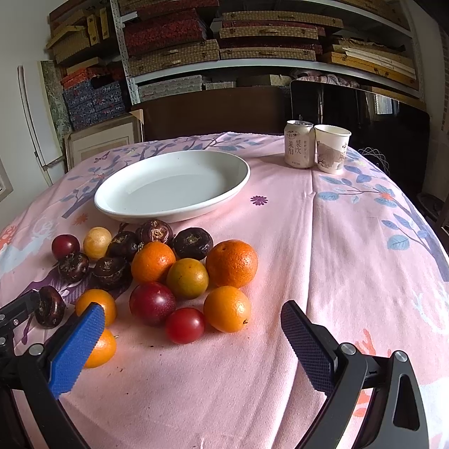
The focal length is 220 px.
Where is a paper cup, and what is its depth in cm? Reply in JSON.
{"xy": [332, 153], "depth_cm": 31.2}
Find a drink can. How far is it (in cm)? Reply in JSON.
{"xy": [299, 148], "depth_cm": 35.0}
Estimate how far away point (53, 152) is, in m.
1.254
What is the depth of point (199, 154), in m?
0.426
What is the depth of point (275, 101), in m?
0.925
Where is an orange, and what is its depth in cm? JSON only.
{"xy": [227, 308], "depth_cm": 15.2}
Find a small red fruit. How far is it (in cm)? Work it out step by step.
Pixel: (185, 325)
Edges: (165, 330), (205, 320)
Apparent span = sqrt((205 - 165)**2 + (330 - 320)**2) = 41 px
Physical span ~ 3.1 cm
Depth = focal length * physical span / apparent span = 220 * 3.1 / 41 = 16.6 cm
